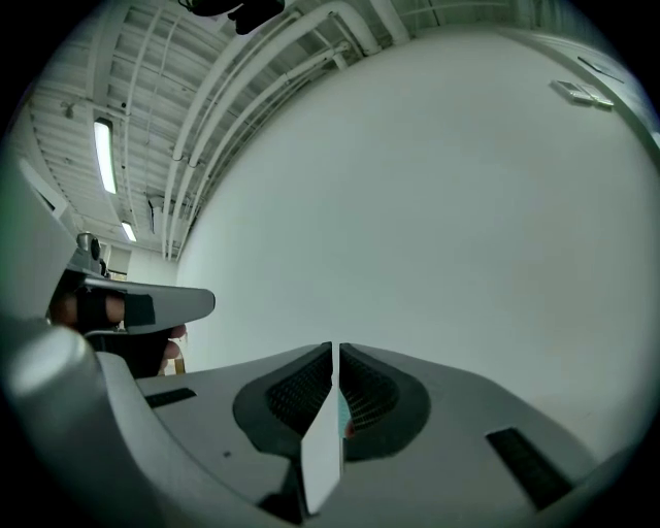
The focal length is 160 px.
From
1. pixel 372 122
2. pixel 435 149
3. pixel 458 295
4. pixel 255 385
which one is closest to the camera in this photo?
pixel 255 385

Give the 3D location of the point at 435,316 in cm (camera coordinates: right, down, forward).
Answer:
(13.4, 6.6, 17.4)

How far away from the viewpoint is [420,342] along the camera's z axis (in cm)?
17.8

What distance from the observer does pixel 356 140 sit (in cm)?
31.3

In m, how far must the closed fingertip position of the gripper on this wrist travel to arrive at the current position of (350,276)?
0.155

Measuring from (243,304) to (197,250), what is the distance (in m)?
1.361

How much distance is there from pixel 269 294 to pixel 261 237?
19.0 cm

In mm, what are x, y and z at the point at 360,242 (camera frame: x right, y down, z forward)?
(48, -37, 254)

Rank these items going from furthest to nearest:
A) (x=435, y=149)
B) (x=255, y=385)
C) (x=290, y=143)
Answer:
1. (x=290, y=143)
2. (x=435, y=149)
3. (x=255, y=385)

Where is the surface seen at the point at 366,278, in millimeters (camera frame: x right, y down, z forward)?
(54, 21, 237)

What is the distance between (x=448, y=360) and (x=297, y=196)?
45.4cm

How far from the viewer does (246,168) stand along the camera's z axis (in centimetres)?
80.6

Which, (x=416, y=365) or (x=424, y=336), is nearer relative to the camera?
(x=416, y=365)

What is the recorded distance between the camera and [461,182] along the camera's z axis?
0.582 feet

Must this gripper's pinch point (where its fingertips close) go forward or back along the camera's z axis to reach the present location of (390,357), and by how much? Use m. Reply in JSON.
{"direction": "back", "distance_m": 0.030}

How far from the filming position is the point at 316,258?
11.91 inches

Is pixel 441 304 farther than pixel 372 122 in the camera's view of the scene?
No

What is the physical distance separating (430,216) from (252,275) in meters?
0.471

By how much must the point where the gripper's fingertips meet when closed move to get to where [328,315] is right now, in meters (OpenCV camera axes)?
(0.001, 0.034, 0.157)

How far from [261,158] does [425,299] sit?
927 millimetres

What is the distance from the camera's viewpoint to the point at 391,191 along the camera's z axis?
23.8cm

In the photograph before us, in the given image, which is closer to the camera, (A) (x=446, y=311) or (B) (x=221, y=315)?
(A) (x=446, y=311)

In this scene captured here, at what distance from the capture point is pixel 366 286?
9.24 inches

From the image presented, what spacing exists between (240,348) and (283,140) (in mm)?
856

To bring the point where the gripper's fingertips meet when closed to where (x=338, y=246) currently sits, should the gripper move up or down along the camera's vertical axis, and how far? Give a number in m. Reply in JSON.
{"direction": "up", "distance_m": 0.086}

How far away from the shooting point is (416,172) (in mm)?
219

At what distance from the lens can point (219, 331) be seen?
0.563 meters
